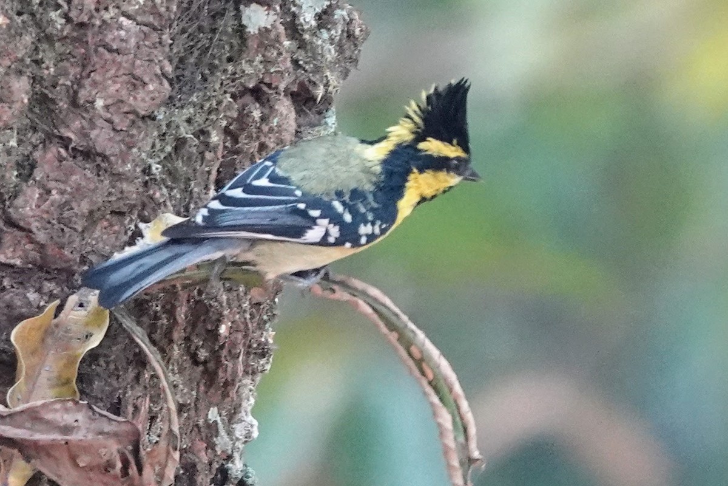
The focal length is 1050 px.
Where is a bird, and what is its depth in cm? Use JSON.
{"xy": [312, 200], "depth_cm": 34.8}
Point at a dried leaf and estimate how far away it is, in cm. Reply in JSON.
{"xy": [55, 349], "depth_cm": 28.4}
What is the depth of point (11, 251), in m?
0.302
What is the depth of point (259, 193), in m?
0.335
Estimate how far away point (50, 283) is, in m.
0.307
